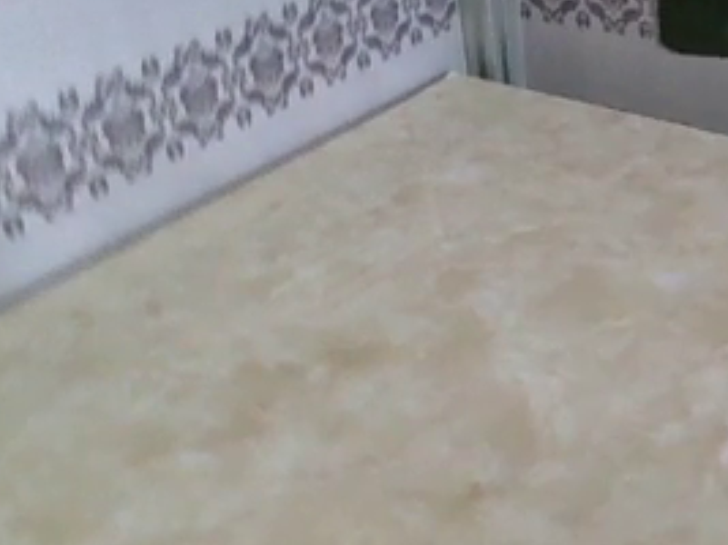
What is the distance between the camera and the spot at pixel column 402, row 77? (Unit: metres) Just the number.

0.884

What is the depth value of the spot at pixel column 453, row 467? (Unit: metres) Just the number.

0.493

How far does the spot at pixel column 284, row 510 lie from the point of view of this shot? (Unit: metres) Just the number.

0.488

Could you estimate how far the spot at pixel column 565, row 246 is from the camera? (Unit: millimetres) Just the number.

645

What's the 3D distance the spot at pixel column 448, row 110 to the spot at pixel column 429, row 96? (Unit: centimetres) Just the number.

3.9

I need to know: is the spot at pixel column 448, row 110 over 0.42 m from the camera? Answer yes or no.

yes

